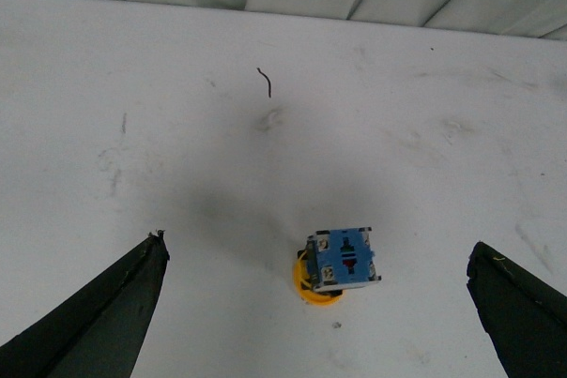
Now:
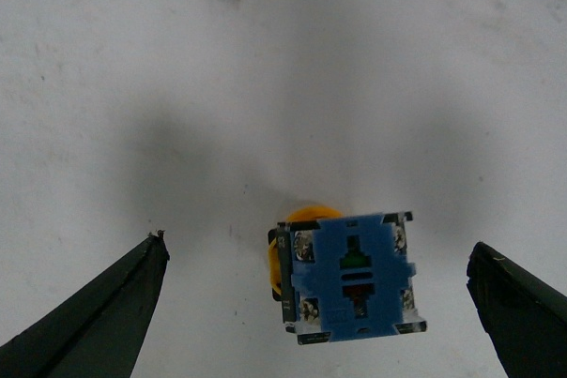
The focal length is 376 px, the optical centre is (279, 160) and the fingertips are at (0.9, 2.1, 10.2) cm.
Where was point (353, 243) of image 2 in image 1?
[345, 240]
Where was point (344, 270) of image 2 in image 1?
[342, 252]
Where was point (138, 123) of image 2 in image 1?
[207, 198]
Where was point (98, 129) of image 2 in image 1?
[183, 202]
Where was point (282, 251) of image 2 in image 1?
[310, 252]
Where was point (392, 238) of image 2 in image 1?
[363, 239]
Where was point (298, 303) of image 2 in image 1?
[320, 270]
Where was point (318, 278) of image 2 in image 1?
[331, 255]
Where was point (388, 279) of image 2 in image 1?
[362, 256]
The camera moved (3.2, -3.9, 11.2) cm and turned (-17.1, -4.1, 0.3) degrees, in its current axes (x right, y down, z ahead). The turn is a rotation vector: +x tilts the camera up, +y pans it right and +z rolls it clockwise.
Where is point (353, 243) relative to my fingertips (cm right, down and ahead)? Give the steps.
In image 1: (345, 240)
Lens distortion: small
Corrected for the turn = (345, 240) rotated by (17.1, 4.1, -0.3) degrees = (372, 126)
Disparity in y = 126 - 243 = -117 px
Pixels from centre = 126 - 160 = -34 px
Depth = (focal length * move down - pixels from centre * move ahead) / disparity = (376 * (-3.9) - (-34) * 11.2) / (-117) = (-1466.4 - (-380.8)) / (-117) = -1085.6 / (-117) = 9.3 cm
Right of the camera = (x - centre x) * depth / focal length = (353 - 279) * 9.3 / 376 = 1.8 cm
Down from the camera = (y - centre y) * depth / focal length = (243 - 160) * 9.3 / 376 = 2.1 cm
From the fingertips = (right, down, depth) - fingertips = (1.8, 2.1, 9.3) - (0.9, 2.1, 10.2) = (0.9, 0.0, -0.9) cm
Would the fingertips close on that exact spot? yes
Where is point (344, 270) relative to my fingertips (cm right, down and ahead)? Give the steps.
In image 1: (342, 252)
Lens distortion: small
Corrected for the turn = (342, 252) rotated by (17.1, 4.1, -0.3) degrees = (368, 138)
Disparity in y = 138 - 270 = -132 px
Pixels from centre = 138 - 160 = -22 px
Depth = (focal length * move down - pixels from centre * move ahead) / disparity = (376 * (-3.9) - (-22) * 11.2) / (-132) = (-1466.4 - (-246.4)) / (-132) = -1220 / (-132) = 9.2 cm
Right of the camera = (x - centre x) * depth / focal length = (344 - 279) * 9.2 / 376 = 1.6 cm
Down from the camera = (y - centre y) * depth / focal length = (270 - 160) * 9.2 / 376 = 2.7 cm
From the fingertips = (right, down, depth) - fingertips = (1.6, 2.7, 9.2) - (0.9, 2.1, 10.2) = (0.7, 0.6, -1.0) cm
Would the fingertips close on that exact spot? yes
